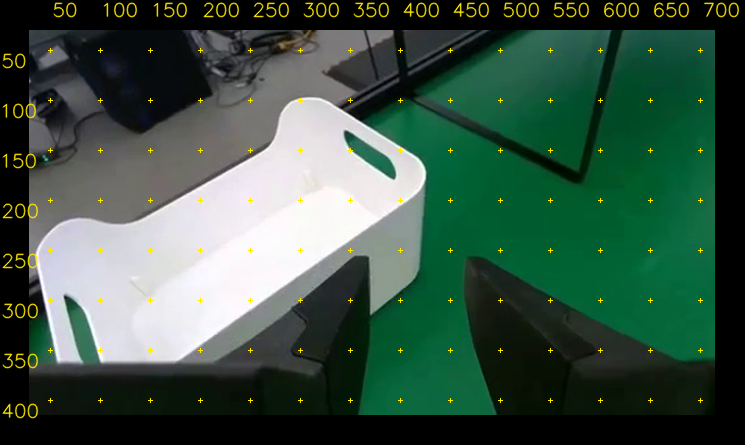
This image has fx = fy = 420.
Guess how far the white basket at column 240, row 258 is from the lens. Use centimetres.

30.6 cm

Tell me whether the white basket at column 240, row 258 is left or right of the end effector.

Left

